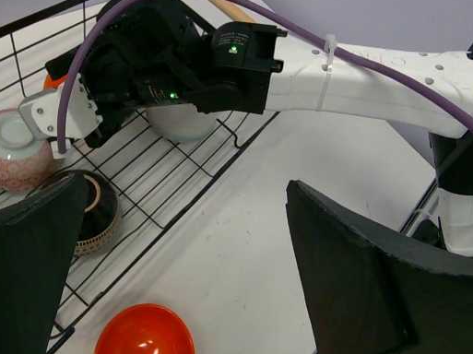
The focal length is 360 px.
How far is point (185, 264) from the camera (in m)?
0.510
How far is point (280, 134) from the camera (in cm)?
68.9
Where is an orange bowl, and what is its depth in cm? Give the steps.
Location: (147, 334)
Opposite edges: (101, 333), (189, 333)
Span in pixels = 189 - 101 = 88 px
True span ≈ 9.9 cm
Distance from the camera = focal length × true span / span in pixels = 360 × 9.9 / 88 = 40.5 cm
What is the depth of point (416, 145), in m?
0.825
